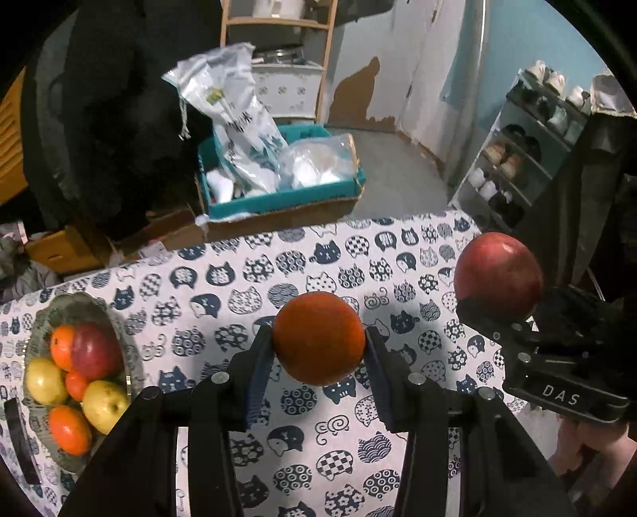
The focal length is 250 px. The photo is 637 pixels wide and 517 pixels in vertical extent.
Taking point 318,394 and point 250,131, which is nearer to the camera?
point 318,394

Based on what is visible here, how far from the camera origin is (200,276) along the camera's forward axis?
292 mm

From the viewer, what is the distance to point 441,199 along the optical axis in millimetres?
1226

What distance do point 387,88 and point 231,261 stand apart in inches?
67.73

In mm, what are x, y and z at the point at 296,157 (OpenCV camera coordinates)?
(-43, -237, 482)

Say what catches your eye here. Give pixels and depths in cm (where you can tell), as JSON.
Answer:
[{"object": "orange", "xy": [319, 342], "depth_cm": 9.9}, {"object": "cat-print cloth", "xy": [223, 294], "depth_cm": 29.2}, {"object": "bowl", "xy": [76, 310]}, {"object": "shoe rack", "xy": [514, 158], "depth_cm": 74.8}]

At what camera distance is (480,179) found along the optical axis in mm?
941

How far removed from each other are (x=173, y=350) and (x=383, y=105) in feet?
6.13

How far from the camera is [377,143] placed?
148.8cm

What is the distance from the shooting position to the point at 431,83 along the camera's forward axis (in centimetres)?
119.9

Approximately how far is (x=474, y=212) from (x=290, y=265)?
1190mm

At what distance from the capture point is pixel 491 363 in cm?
29.6

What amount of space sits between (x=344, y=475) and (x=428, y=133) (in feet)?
6.23

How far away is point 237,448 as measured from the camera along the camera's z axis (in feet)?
0.61

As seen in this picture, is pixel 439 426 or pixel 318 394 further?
pixel 318 394

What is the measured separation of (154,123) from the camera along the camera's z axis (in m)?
0.37

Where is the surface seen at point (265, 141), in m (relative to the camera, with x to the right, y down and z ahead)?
(-0.111, -0.274, 0.469)

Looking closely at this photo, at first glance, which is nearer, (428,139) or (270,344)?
(270,344)
